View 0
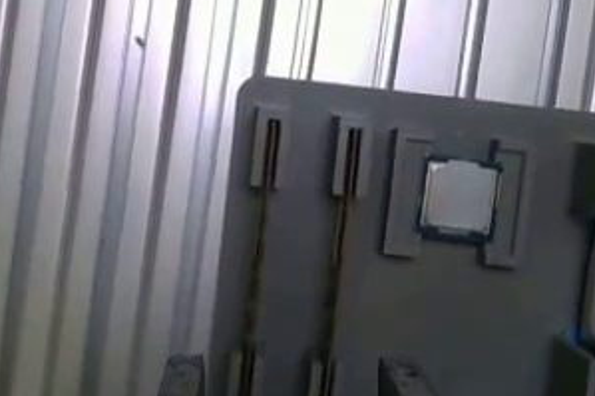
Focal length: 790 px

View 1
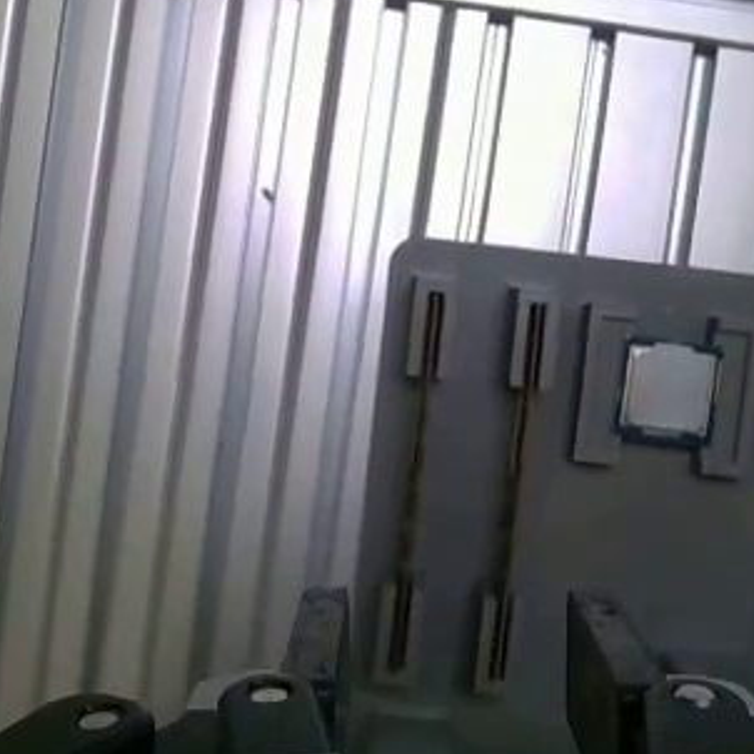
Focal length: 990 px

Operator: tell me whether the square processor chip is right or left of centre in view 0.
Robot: right
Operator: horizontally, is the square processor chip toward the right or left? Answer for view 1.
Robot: right
